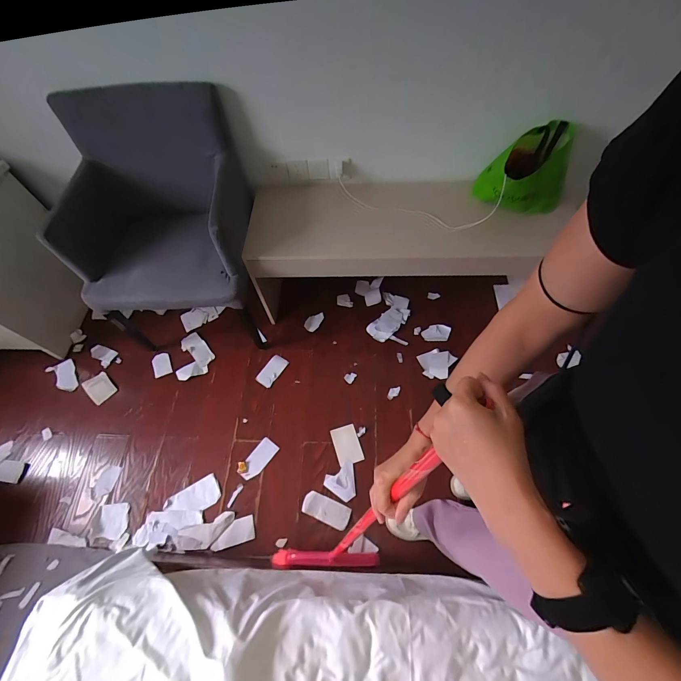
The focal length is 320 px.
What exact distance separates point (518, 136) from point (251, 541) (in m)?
1.701

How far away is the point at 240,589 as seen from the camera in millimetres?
799

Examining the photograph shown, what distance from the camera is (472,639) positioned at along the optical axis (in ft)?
2.225

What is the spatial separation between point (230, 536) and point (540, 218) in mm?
1622

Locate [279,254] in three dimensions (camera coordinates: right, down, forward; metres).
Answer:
(-0.223, -0.311, 1.181)

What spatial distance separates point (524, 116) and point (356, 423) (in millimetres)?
1219

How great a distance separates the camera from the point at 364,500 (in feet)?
4.013

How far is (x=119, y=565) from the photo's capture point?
0.881 metres

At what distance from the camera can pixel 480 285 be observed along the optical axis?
1625 mm

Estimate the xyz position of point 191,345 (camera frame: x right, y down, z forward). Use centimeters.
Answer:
(-72.3, 2.3, 157.5)

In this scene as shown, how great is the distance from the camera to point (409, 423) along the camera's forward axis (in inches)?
53.30

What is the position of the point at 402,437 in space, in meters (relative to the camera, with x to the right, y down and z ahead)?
(0.255, 0.398, 1.331)

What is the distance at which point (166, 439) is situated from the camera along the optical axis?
4.476 ft

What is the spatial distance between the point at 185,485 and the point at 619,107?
205.5 cm

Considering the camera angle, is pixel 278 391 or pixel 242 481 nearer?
pixel 242 481

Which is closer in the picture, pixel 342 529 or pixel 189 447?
pixel 342 529

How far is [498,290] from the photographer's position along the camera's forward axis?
1619mm

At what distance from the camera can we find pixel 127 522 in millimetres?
1213

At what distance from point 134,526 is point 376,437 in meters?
0.966

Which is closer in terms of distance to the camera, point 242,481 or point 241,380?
point 242,481

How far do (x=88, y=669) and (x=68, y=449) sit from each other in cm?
98.8
